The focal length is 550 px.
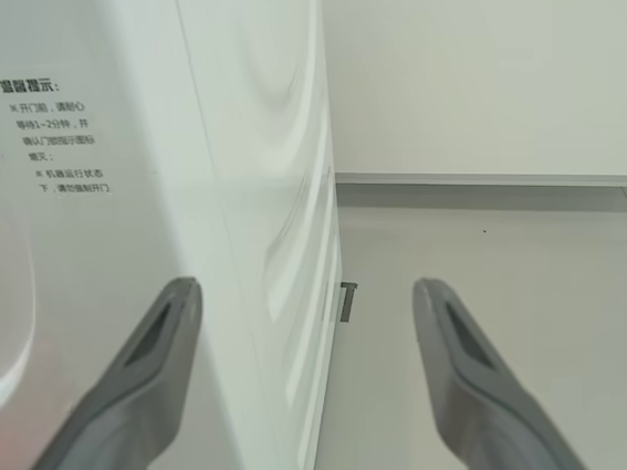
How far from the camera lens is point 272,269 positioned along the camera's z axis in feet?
1.140

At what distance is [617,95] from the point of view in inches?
29.28

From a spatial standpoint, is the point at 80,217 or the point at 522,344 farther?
the point at 522,344

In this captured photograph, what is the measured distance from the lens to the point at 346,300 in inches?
29.01

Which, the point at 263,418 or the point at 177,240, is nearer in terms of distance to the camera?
the point at 177,240

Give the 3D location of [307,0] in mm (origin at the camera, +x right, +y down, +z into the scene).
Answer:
(-4, -192, 450)

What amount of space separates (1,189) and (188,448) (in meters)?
0.165

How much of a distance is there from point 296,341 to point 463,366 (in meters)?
0.346

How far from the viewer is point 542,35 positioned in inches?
27.94

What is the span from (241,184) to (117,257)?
8.5 cm

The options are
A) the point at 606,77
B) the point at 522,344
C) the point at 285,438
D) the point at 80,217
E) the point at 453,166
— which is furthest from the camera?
the point at 453,166

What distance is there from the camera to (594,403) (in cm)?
58.3

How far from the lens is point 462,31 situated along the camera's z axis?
0.718m

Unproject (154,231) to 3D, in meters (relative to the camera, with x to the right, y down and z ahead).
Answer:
(-0.059, -0.001, 0.202)

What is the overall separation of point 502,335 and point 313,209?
0.325 meters

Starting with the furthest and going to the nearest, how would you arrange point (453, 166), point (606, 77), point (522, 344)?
point (453, 166) → point (606, 77) → point (522, 344)

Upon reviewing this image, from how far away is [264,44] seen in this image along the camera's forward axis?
31.7 centimetres

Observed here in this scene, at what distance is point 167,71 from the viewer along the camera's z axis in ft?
0.627

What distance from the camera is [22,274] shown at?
0.239 m

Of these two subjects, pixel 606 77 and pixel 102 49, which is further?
pixel 606 77

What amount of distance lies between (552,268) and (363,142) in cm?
32.1

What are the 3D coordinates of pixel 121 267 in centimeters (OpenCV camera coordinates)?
(-7.7, 1.3, 21.4)

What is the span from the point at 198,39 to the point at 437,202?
0.736 meters
